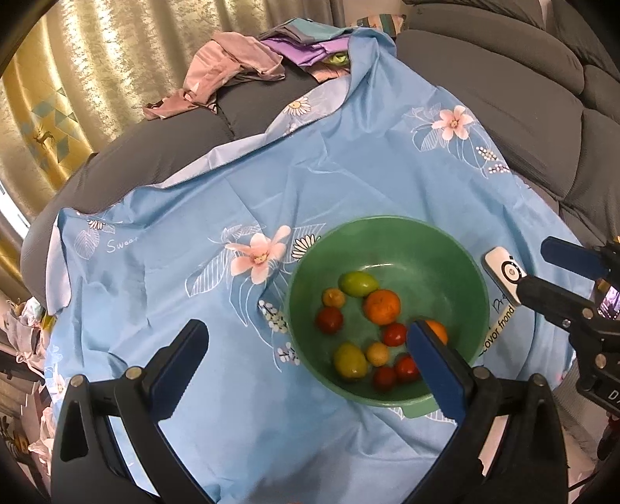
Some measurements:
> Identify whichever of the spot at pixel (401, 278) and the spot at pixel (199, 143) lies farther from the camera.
The spot at pixel (199, 143)
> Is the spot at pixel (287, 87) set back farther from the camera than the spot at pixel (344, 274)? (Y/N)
Y
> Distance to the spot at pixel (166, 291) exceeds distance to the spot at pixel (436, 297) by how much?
63 mm
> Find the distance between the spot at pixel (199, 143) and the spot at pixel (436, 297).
567 mm
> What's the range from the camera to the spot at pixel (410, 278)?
286 mm
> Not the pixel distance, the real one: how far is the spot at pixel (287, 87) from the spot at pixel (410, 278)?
548 mm
